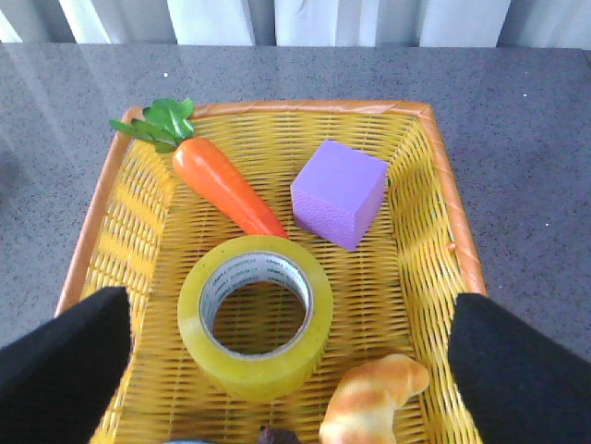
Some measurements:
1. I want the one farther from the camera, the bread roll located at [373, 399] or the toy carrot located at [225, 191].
toy carrot
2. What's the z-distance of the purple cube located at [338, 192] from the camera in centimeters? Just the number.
36.2
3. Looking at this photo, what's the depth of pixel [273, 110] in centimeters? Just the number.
42.2
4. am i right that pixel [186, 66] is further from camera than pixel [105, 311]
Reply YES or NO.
YES.
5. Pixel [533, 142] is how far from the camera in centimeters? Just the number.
47.9
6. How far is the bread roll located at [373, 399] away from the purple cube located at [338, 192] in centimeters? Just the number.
15.2
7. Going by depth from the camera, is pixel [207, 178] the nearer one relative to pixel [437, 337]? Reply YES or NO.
NO.
